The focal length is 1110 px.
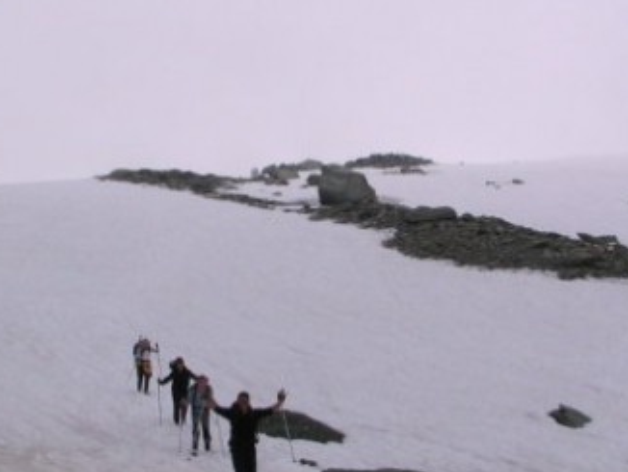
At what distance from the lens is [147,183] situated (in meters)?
51.0

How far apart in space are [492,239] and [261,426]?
19698 mm

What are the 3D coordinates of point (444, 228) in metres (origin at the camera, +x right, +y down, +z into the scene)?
(4.64, -0.28, 40.30)

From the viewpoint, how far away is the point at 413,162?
68380mm

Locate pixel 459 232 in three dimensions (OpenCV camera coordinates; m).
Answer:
(5.13, -0.14, 39.87)

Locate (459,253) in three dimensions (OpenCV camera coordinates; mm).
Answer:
(4894, 587, 38067)

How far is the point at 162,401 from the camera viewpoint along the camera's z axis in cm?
2238

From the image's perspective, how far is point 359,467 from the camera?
1903 cm

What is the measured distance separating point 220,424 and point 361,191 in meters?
26.2

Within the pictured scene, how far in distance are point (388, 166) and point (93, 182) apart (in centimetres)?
2188

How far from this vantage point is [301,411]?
75.2ft

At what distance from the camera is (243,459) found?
15.4 metres

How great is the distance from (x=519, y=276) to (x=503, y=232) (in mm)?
4157

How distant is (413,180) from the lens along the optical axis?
56060 millimetres

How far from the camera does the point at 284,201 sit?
48.3 meters

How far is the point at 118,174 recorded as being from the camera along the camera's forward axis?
53334mm

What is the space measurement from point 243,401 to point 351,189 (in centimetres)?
3100
